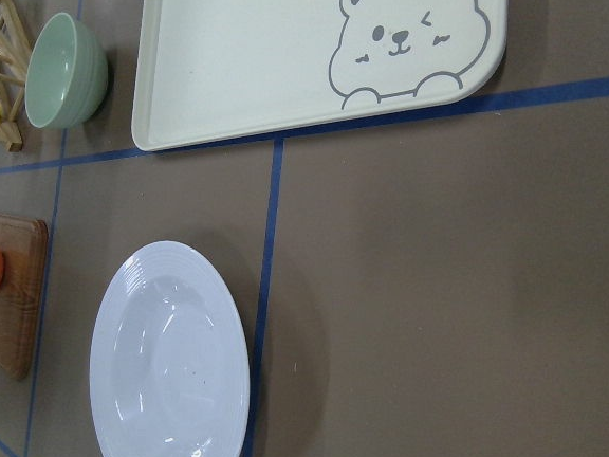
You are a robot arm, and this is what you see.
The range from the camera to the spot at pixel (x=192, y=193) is 0.456 meters.
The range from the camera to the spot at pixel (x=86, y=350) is 0.555 meters.
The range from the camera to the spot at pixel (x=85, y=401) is 0.546 meters.
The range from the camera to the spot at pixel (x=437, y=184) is 0.300 meters.
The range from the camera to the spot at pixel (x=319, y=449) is 0.335 meters.
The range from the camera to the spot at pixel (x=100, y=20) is 0.616 meters.
